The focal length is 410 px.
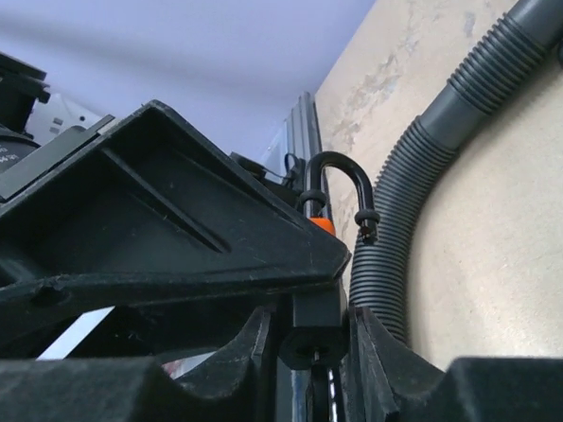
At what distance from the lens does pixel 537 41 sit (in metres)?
0.26

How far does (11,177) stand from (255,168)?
1.421 ft

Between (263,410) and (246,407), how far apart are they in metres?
0.01

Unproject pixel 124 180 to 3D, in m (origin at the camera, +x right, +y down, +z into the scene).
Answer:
(-0.048, -0.009, 0.132)

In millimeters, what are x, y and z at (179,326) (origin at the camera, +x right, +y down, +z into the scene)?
(-40, 46, 166)

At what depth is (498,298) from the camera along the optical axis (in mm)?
259

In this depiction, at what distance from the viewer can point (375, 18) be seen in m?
0.63

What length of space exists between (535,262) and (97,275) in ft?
0.80

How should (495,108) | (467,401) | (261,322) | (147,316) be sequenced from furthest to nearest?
(495,108) → (147,316) → (261,322) → (467,401)

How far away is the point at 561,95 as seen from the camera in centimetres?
26.6

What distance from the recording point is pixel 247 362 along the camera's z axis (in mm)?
82

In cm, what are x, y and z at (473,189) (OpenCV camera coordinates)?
(15.3, -1.7, 31.2)

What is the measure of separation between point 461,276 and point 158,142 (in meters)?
0.24

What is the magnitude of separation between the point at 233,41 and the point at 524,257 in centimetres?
63.6

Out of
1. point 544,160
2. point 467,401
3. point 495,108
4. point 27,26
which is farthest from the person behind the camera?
point 27,26

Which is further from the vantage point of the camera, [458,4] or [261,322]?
[458,4]

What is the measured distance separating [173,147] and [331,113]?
542 mm

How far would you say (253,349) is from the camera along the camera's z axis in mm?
91

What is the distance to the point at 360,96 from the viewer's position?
0.57 metres

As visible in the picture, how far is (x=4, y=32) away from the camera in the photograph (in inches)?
29.46

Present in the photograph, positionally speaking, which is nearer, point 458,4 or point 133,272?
point 133,272

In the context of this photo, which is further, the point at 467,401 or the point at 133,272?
the point at 133,272

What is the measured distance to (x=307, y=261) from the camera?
0.12 m
